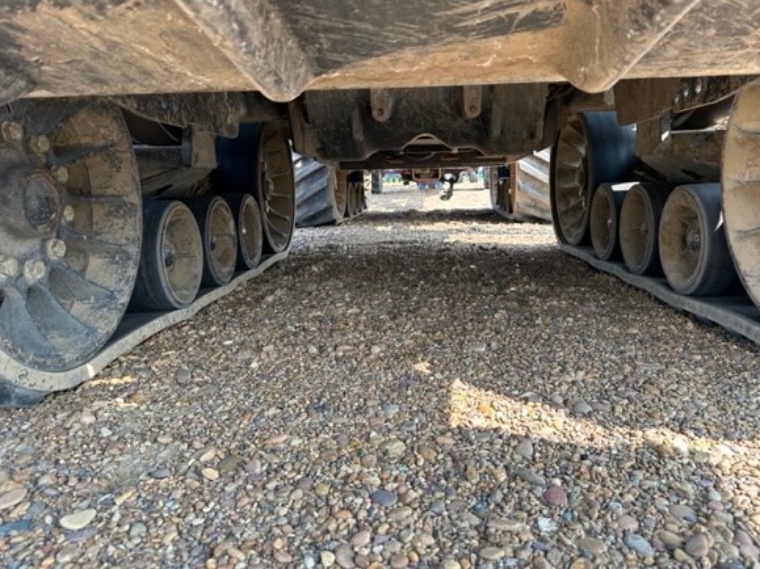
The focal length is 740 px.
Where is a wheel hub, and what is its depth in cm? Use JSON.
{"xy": [42, 202], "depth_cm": 223.9}
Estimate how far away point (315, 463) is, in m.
1.90
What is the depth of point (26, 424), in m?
2.05
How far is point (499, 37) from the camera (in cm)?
168.5
